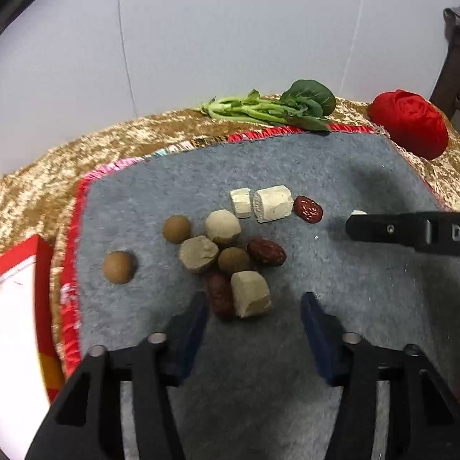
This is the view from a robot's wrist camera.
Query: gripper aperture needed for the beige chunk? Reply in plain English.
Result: Just about 23 millimeters.
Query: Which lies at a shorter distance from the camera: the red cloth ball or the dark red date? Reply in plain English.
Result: That would be the dark red date.
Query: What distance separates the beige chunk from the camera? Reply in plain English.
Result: 128 millimeters or so.
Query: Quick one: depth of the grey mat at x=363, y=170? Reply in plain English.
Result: 227 millimeters from the camera.
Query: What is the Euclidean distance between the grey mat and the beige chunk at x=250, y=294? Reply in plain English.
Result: They're about 200 millimeters apart.
